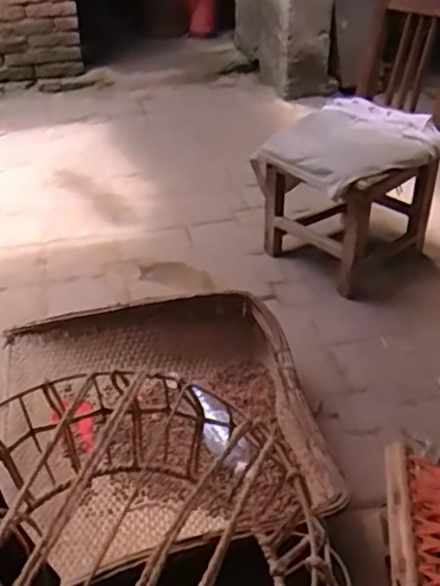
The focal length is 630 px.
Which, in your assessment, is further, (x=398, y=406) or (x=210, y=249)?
(x=210, y=249)

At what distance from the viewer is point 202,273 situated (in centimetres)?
165.8

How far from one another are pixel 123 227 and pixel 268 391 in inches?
34.34

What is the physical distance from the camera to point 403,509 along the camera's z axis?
2.712 ft

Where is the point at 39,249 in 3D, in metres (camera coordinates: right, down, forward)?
(-0.539, -0.129, 1.844)

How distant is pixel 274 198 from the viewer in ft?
5.431

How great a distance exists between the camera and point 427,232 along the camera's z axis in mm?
1794

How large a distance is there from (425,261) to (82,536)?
1.199 m

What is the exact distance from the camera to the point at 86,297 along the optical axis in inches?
63.96

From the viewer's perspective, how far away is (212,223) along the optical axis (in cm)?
196.4

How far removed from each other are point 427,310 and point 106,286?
818 millimetres

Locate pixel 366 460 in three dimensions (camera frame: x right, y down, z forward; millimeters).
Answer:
(266, 306, 1172)

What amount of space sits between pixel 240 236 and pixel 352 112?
0.481 m

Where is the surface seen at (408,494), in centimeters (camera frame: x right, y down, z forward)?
(24.8, 26.7, 85.1)

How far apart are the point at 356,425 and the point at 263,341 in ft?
0.793

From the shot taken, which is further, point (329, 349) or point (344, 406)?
point (329, 349)

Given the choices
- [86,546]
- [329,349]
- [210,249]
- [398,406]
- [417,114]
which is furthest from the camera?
[210,249]

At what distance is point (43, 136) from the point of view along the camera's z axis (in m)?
2.659

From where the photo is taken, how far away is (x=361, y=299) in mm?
1586

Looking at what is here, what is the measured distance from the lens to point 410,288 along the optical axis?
164.8cm

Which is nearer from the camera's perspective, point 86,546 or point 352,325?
point 86,546

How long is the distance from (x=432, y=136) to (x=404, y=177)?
13.1 centimetres

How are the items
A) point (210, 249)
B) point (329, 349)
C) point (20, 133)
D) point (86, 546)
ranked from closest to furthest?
point (86, 546) → point (329, 349) → point (210, 249) → point (20, 133)
